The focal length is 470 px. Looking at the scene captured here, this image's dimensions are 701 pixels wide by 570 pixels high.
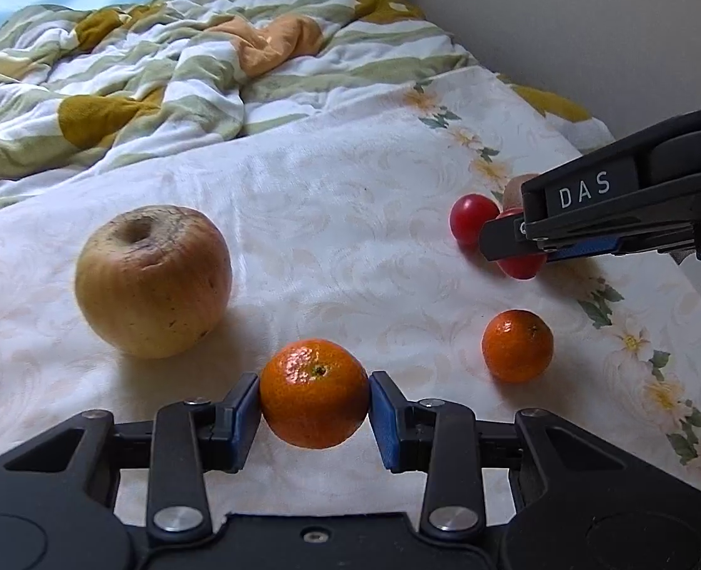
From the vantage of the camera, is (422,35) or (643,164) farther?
(422,35)

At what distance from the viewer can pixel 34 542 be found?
4.6 centimetres

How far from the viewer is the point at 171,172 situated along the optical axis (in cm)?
28.3

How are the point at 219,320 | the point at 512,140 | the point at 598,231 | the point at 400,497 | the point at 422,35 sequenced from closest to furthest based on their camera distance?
the point at 598,231, the point at 400,497, the point at 219,320, the point at 512,140, the point at 422,35

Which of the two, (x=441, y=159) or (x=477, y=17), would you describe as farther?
(x=477, y=17)

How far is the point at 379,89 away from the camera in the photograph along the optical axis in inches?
27.66

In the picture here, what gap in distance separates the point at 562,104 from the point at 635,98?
254 millimetres

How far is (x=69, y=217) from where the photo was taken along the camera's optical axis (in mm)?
249

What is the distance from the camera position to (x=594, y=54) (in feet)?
2.300

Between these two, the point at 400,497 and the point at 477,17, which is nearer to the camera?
the point at 400,497

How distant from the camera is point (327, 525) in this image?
62mm

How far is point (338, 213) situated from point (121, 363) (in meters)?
0.148

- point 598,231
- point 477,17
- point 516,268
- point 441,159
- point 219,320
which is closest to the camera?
point 598,231

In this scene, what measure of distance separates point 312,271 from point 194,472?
174mm

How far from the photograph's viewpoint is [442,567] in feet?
0.174

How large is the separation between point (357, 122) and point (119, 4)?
112.0 cm

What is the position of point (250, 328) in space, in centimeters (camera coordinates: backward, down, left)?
(-21.7, 2.1, 4.7)

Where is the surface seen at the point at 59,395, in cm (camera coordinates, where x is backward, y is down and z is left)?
(-18.2, 5.3, 13.5)

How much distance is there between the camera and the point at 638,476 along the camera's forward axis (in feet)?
0.217

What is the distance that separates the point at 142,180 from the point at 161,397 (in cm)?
15.5

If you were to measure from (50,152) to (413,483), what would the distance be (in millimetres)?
626

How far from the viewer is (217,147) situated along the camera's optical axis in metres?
0.314

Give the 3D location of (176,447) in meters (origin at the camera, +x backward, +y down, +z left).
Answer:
(-0.082, 0.031, 0.033)
